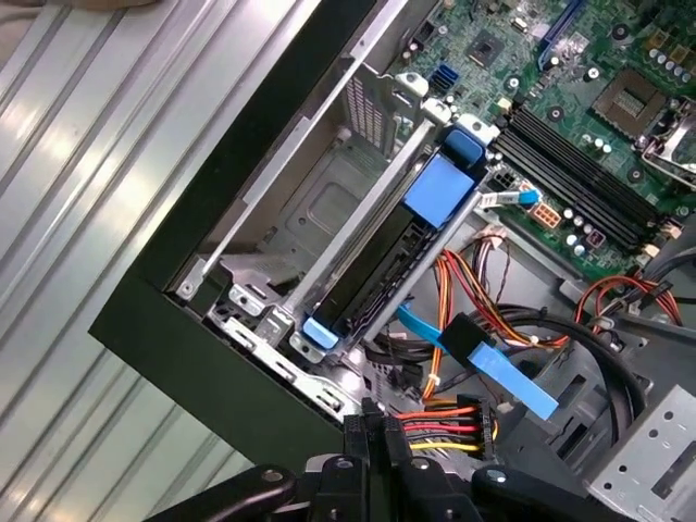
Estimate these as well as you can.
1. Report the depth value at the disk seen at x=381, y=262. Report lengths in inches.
7.8
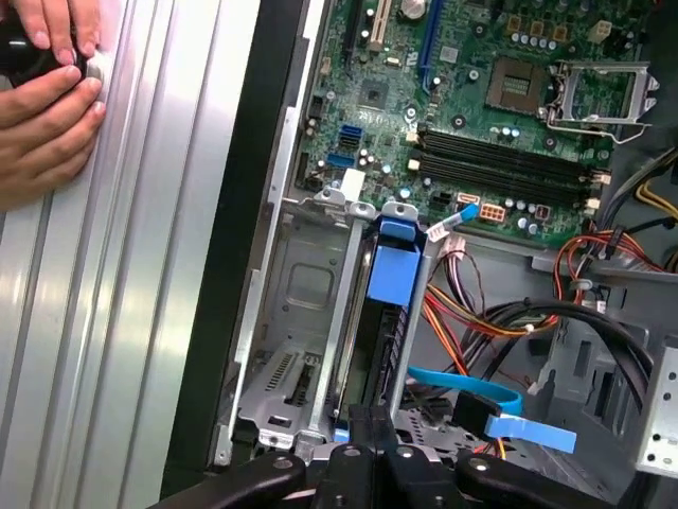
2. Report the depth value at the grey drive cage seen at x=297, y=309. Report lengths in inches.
14.2
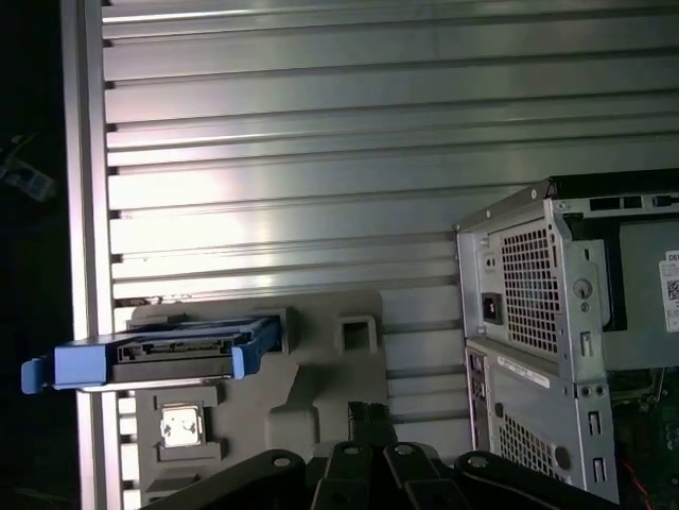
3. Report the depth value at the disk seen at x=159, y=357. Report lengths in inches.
8.5
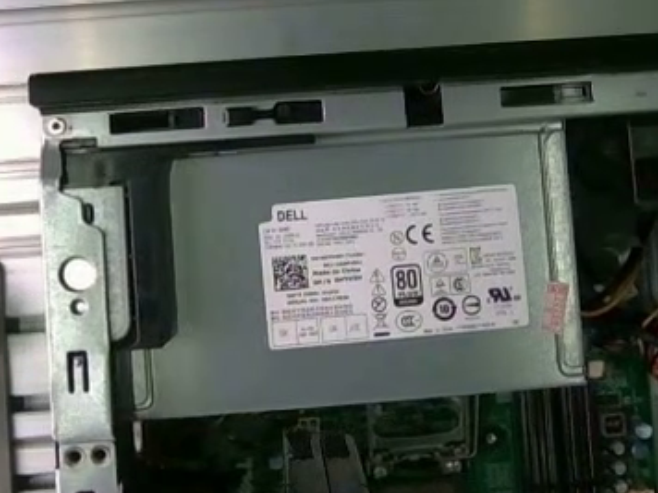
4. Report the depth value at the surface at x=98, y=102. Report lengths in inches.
7.8
